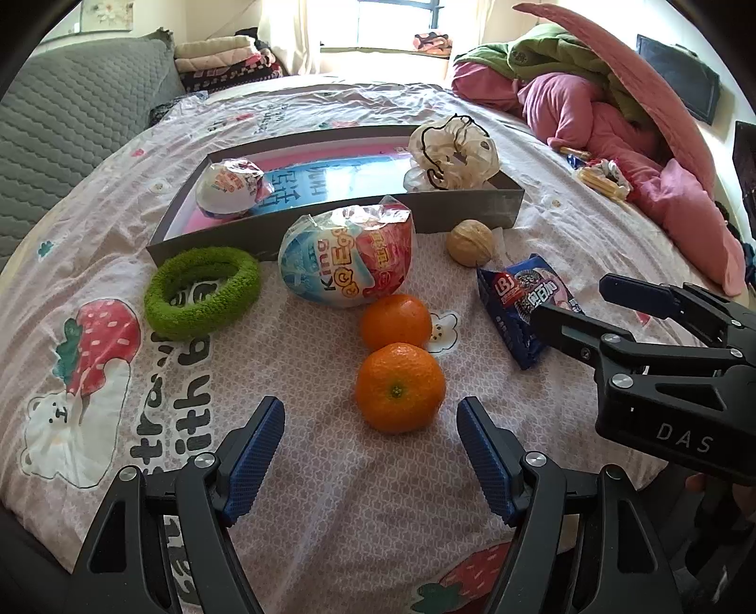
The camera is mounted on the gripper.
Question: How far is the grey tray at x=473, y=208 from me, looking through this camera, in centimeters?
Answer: Roughly 21 centimeters.

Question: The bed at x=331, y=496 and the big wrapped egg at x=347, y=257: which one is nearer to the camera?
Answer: The bed.

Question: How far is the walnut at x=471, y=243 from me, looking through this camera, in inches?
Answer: Roughly 7 inches.

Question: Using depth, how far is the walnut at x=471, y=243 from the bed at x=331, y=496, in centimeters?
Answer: Roughly 17 centimeters.

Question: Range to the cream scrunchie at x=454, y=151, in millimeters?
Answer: Roughly 229 millimeters.

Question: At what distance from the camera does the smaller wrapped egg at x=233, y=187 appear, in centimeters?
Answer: Roughly 19 centimeters.

